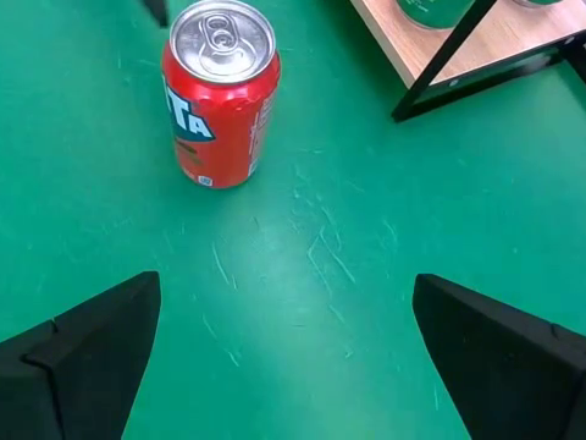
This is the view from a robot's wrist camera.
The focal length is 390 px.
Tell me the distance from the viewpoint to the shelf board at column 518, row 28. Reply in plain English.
Approximately 13.2 inches.
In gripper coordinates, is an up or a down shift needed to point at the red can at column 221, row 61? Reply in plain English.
To aim directly at the red can at column 221, row 61, the end effector must shift, in its own frame, up.
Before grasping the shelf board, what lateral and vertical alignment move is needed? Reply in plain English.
Slide 8.6 inches to the right and 3.6 inches up.
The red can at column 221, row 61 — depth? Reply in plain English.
It's about 7.4 inches away.
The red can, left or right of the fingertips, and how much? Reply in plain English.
Around 1.0 inches to the left.
